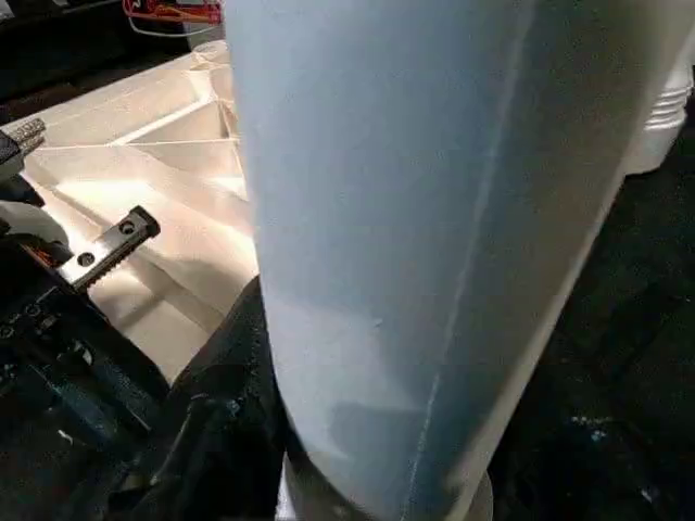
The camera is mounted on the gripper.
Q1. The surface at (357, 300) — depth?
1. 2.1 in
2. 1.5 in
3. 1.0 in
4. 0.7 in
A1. 1

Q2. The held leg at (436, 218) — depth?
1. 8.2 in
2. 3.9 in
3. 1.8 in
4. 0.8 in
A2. 3

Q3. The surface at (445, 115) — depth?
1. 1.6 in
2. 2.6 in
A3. 1

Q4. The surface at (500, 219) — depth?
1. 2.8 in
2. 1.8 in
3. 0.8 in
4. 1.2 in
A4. 2

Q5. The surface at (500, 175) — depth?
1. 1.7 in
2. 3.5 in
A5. 1

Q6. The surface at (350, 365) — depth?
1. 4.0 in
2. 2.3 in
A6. 2

